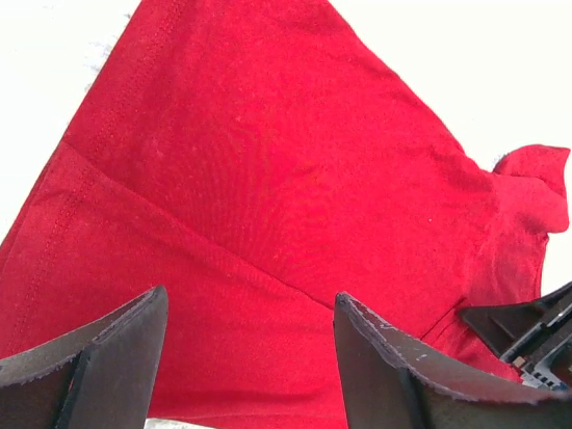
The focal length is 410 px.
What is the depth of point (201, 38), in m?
0.277
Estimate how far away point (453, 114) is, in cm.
43.8
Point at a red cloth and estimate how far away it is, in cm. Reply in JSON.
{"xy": [244, 163], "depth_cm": 30.8}
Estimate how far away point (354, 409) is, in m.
0.117
